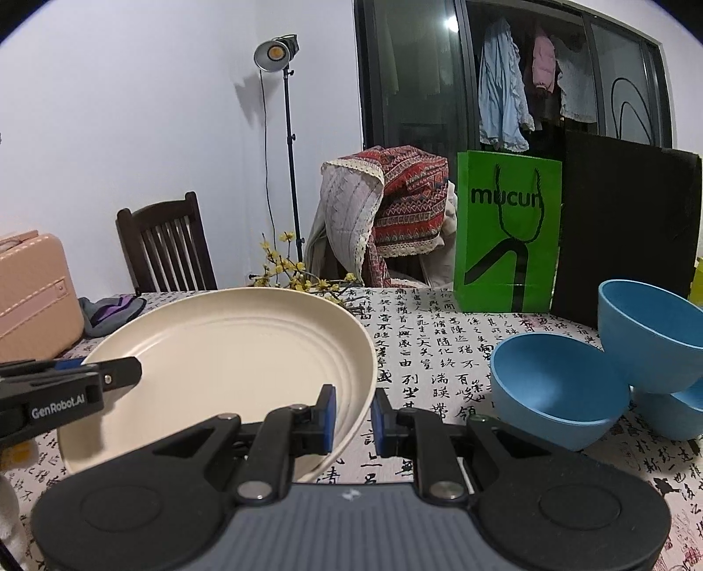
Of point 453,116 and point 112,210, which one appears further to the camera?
point 453,116

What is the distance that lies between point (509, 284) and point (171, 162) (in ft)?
3.857

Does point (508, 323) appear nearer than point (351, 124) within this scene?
Yes

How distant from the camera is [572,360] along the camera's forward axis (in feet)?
1.011

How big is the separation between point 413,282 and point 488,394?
0.827m

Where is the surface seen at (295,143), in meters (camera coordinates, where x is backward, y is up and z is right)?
(-1.578, 0.939, -0.315)

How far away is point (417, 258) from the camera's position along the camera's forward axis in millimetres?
1229

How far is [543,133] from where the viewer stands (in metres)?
2.202

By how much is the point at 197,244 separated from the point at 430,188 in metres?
0.887

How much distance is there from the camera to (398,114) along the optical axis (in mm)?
1705

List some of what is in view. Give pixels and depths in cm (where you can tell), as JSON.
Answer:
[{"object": "green paper bag", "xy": [505, 237], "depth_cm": 48.3}, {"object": "black bag", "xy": [628, 228]}]

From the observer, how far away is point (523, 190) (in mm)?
445

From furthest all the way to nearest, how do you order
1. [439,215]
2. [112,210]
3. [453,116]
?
[453,116], [439,215], [112,210]

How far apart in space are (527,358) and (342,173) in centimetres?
92.6

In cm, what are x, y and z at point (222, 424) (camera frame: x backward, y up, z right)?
(-8.3, -3.0, -3.7)

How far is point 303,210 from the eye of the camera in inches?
68.14

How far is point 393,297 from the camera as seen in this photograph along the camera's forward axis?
62.1 centimetres

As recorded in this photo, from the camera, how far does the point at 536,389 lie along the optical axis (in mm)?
325
